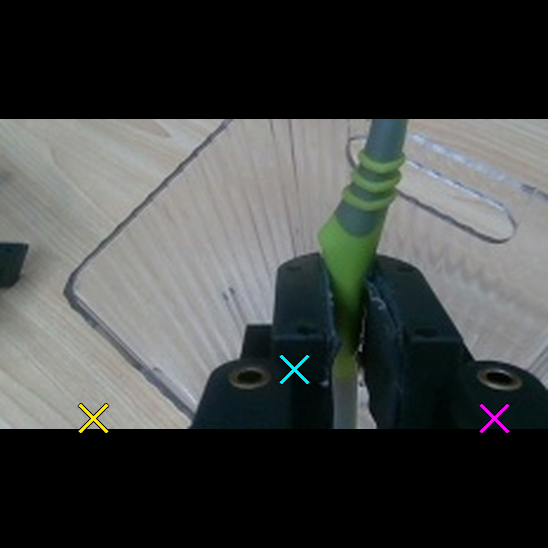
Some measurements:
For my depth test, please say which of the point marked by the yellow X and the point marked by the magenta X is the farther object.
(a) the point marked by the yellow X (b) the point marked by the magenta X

(a) the point marked by the yellow X

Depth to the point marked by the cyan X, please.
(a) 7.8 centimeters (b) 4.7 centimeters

(a) 7.8 centimeters

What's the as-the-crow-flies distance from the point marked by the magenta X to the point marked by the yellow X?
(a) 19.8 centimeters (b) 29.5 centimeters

(a) 19.8 centimeters

